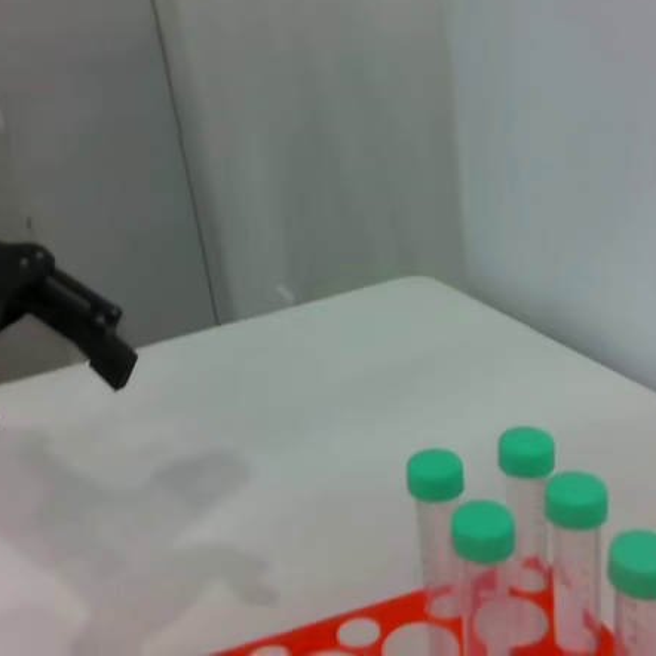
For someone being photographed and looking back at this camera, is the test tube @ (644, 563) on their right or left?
left
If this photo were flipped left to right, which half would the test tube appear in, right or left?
left
